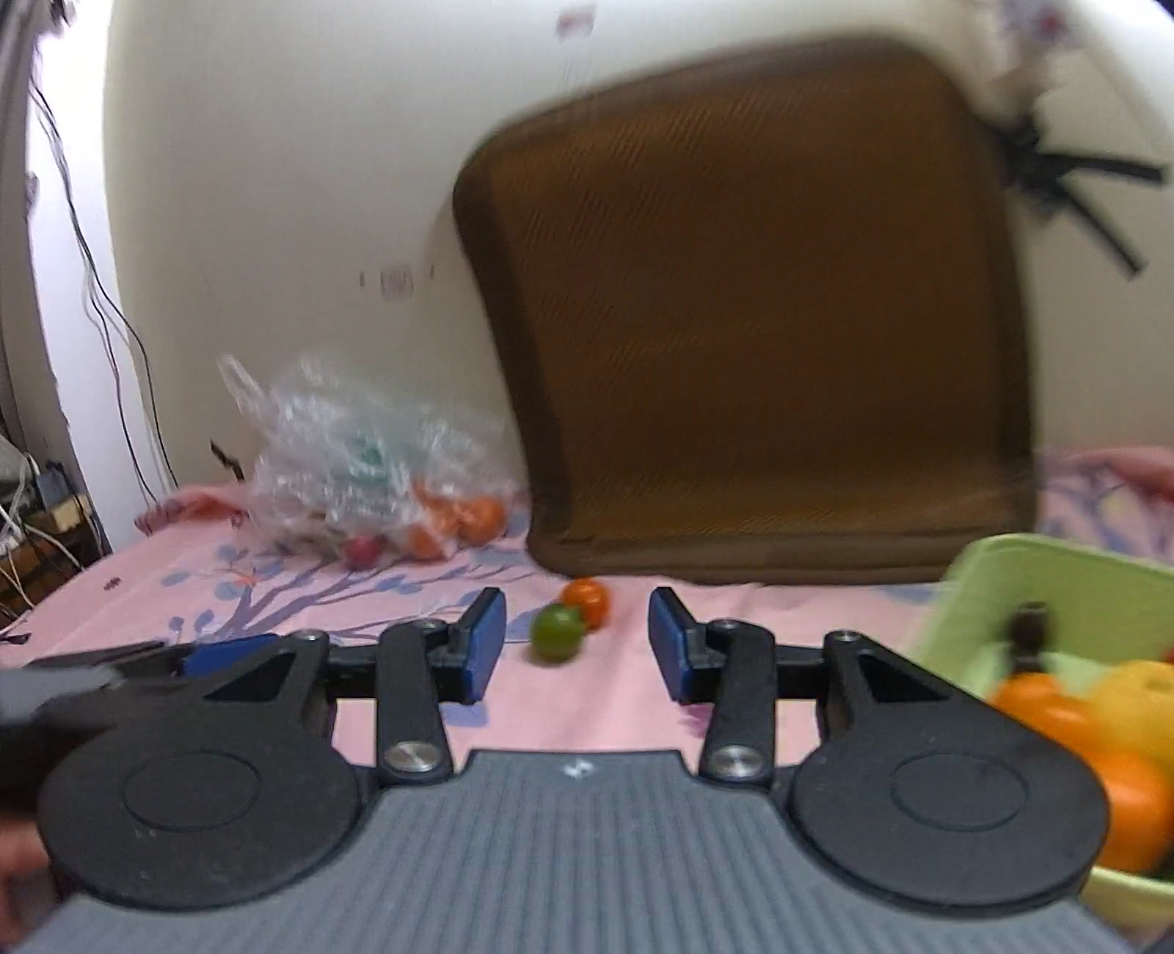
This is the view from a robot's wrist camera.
For the brown cushion @ [748, 282] to end up at the green fruit @ [556, 630], does it shift right or left?
left
How far should the orange @ [588, 594] move left/right, up/down and forward/back, in the camera's frame, to reach where the brown cushion @ [748, 282] is? I need it in cm.
right by 10.4 centimeters, up by 18.8 centimeters and forward by 2.8 centimeters
is the green fruit @ [556, 630] too wide for a gripper opening of 5.4 centimeters?
no
in the photo, does the green fruit @ [556, 630] have to go down or up to get to the brown cushion @ [748, 282]?
up
